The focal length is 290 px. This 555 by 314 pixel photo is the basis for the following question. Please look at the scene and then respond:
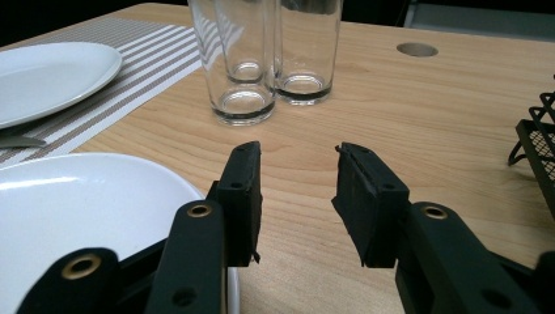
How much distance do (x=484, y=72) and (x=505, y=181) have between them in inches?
7.07

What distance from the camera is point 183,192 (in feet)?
0.51

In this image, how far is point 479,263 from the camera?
5.4cm

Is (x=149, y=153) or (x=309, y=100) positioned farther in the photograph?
(x=309, y=100)

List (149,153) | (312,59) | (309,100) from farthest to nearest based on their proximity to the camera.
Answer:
(309,100) > (312,59) > (149,153)

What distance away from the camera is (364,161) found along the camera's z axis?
88 mm

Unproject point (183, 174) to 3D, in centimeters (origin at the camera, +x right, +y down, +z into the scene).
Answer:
(-6.5, 1.2, 20.0)

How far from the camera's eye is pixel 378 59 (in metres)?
0.34

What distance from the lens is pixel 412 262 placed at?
0.07 metres

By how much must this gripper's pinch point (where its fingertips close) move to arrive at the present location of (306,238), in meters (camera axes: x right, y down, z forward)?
(0.008, 0.039, 0.045)

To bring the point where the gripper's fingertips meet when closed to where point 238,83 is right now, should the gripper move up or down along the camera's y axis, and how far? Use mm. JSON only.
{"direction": "up", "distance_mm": 63}

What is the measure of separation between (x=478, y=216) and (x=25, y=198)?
0.879ft

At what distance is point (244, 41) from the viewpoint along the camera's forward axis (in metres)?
0.20

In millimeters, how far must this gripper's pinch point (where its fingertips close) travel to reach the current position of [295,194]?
72

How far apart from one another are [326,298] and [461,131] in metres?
0.18

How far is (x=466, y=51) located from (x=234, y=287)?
1.288ft

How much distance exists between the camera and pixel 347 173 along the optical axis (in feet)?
0.31

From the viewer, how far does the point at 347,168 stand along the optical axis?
0.09m

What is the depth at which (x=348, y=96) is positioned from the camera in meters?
0.28

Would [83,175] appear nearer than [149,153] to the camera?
Yes

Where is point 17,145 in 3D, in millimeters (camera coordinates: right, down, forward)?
(-207, -9, 226)

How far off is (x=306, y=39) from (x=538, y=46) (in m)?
0.34

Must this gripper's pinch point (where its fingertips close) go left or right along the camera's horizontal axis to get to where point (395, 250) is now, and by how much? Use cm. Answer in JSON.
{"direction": "right", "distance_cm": 2.4}

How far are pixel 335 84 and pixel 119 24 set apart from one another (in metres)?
0.41

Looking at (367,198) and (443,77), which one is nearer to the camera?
(367,198)

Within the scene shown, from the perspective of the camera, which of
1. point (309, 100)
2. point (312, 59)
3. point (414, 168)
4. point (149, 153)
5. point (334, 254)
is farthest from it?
point (309, 100)

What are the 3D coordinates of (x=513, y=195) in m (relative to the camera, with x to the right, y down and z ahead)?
(0.148, 0.024, 0.176)
